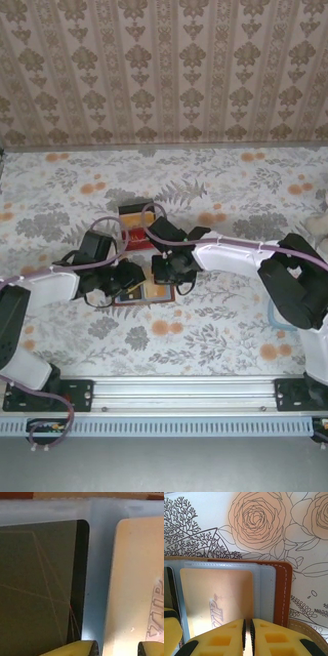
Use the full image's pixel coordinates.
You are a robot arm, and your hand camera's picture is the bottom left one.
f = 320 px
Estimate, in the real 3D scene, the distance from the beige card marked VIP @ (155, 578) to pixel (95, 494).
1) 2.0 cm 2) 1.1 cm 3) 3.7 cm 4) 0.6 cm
3
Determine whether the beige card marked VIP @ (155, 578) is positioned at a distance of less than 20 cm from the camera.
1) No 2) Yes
2
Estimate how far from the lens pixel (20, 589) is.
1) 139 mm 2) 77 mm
2
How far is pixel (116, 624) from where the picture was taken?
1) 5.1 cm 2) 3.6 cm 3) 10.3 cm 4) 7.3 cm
3
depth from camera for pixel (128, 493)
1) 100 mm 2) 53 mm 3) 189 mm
1
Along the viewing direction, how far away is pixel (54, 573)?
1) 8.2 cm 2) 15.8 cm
1
